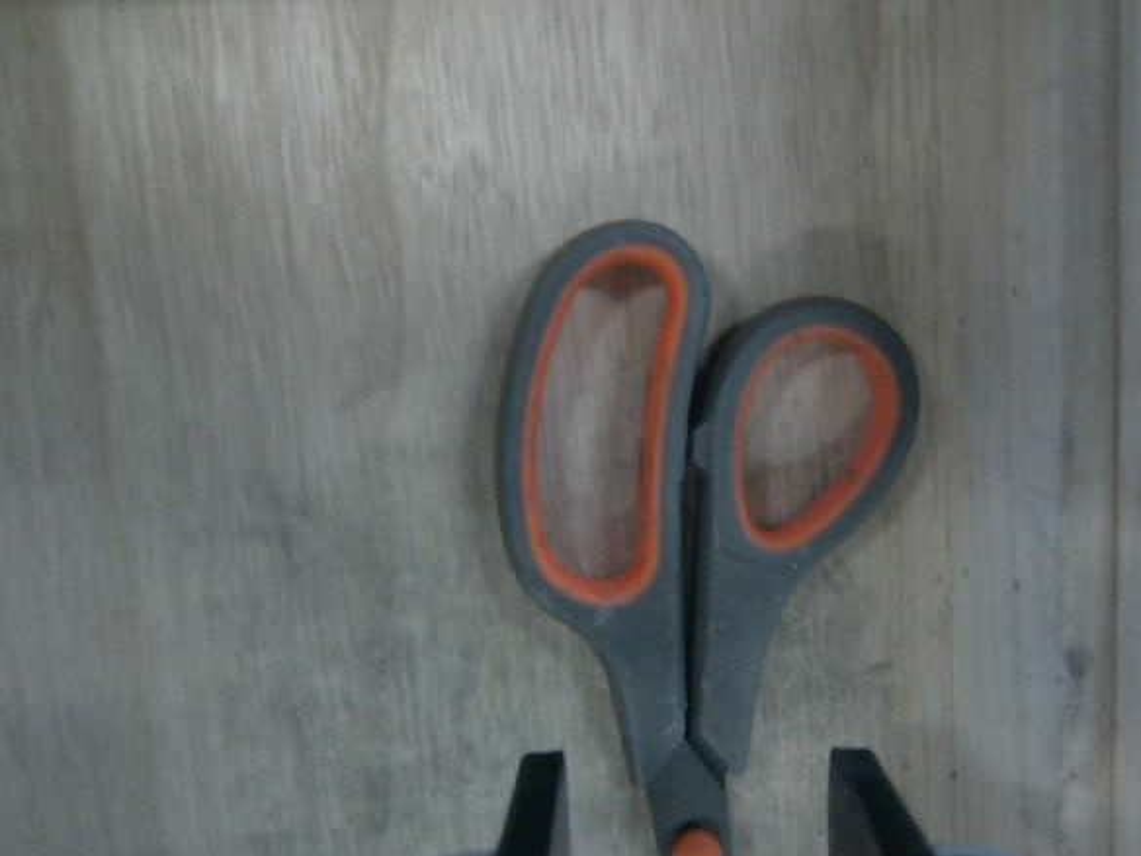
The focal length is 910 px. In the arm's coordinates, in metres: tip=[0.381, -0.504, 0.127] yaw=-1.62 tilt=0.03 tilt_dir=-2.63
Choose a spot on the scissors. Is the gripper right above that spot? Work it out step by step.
Scissors: pixel (663, 655)
Spot straight below the gripper: (690, 759)
Error right in the image ~ -0.005 m
Error up in the image ~ 0.022 m
Image right, in the arm's axes = (cos(yaw), sin(yaw)) = (cos(-1.62), sin(-1.62)) = (-0.049, -0.999)
Image up, in the arm's axes = (-sin(yaw), cos(yaw)) = (0.999, -0.049)
Move = error right * image right + error up * image up = -0.005 * (-0.049, -0.999) + 0.022 * (0.999, -0.049) = (0.022, 0.004) m
Goal = tip + move = (0.381, -0.504) + (0.022, 0.004) = (0.403, -0.500) m
Distance to move = sqrt(0.022**2 + 0.004**2) = 0.022 m
Lined up (within 0.02 m)? 0.022 >= 0.02, so no
